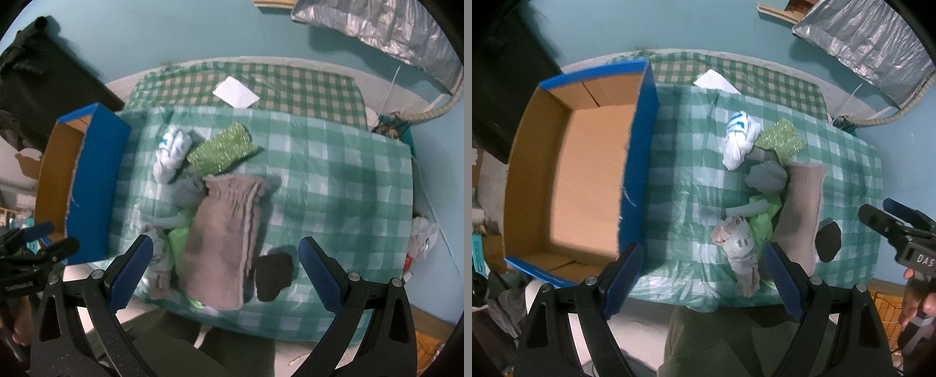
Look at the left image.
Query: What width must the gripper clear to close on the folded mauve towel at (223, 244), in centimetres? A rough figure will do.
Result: It's about 9 centimetres across.
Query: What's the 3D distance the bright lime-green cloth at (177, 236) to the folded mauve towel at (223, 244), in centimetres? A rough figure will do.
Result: Straight line: 9 centimetres.
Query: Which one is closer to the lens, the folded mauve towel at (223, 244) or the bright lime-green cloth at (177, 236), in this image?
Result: The folded mauve towel is in front.
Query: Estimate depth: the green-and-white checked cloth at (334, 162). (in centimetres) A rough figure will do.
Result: It's roughly 26 centimetres from the lens.
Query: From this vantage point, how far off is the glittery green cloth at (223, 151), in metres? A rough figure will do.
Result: 0.28 metres or so.
